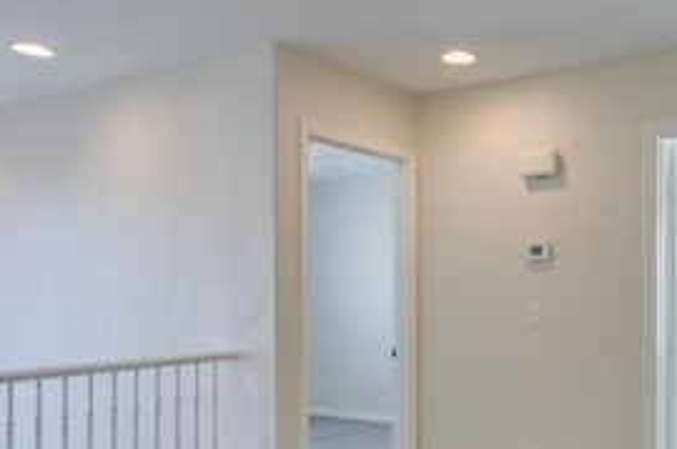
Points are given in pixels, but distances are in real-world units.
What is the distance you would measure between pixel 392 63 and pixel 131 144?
5.11ft

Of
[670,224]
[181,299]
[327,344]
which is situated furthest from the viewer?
[327,344]

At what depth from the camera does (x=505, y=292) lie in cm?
389

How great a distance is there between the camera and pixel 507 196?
12.9 ft

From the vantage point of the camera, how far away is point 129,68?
4343 millimetres

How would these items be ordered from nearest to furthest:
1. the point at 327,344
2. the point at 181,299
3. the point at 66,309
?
the point at 181,299
the point at 66,309
the point at 327,344

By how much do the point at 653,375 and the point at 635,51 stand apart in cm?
159

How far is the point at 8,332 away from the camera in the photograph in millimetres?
5291

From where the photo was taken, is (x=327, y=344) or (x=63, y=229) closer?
(x=63, y=229)

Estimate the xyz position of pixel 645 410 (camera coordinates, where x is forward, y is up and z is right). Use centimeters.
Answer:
(327, -91, 150)

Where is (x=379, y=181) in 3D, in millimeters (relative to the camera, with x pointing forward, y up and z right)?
(7628, 419, 480)

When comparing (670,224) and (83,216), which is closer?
(670,224)

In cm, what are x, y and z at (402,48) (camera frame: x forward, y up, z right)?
(362, 84, 34)

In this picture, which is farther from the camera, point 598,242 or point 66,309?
point 66,309

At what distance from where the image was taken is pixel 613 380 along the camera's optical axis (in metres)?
3.41

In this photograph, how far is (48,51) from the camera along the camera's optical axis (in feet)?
13.5

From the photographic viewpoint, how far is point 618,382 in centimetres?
339

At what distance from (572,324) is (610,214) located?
23.9 inches

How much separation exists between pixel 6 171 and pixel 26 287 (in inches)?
30.9

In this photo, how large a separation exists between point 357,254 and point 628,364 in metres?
4.64

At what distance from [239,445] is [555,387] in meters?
1.60

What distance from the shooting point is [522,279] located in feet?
12.5

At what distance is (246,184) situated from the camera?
371 cm
